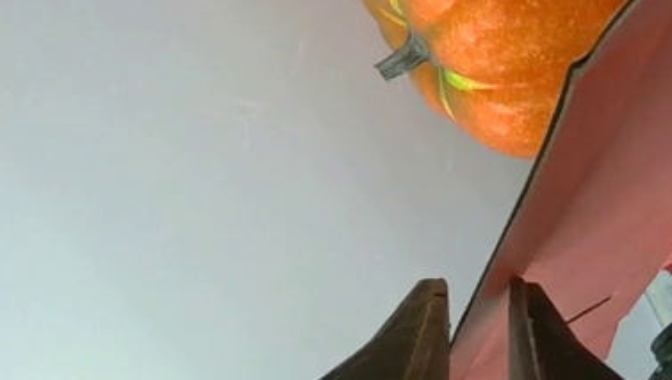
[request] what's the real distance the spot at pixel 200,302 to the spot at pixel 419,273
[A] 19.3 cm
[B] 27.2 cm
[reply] A
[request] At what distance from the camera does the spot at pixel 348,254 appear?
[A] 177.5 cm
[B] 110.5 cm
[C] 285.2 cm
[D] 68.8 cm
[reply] D
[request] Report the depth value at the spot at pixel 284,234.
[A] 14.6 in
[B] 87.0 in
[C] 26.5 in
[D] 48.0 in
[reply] C
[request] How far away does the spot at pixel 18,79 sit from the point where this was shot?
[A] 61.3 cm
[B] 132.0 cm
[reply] A
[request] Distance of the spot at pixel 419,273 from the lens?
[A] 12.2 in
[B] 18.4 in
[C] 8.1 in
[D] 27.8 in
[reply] D
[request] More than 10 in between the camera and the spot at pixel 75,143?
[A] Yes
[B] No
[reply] A
